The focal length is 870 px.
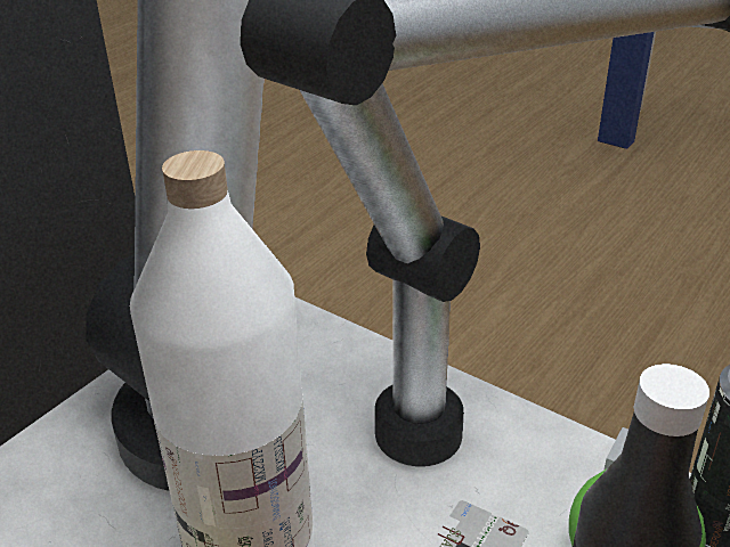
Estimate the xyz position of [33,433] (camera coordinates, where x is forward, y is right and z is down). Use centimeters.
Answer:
(70.2, -27.1, 13.1)

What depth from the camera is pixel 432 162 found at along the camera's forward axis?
286.8 centimetres

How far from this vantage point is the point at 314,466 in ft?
2.199

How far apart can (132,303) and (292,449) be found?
12.8 cm

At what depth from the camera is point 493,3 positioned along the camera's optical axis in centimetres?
46.3

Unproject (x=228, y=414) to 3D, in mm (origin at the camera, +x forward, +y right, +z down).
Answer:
(456, -72, 74)

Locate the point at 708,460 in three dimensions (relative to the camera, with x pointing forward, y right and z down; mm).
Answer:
(574, 222, 121)

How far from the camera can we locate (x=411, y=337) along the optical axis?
2.007ft

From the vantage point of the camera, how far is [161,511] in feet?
2.088

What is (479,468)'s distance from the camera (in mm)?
667

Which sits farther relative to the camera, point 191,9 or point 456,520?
point 456,520

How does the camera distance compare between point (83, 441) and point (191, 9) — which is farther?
point (83, 441)

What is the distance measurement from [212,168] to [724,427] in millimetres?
357

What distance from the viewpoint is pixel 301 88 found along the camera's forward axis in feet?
1.399

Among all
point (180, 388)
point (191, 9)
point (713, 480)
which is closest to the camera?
point (180, 388)

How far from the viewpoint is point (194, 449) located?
0.473 metres

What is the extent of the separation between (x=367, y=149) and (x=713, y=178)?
2.525m

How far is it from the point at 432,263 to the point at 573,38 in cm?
15.8

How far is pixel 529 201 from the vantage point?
2.655 meters

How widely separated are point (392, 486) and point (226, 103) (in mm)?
309

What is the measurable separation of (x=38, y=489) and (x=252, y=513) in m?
0.238

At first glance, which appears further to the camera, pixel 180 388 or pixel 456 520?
pixel 456 520

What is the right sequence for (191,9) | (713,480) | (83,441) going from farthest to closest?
(83,441), (713,480), (191,9)
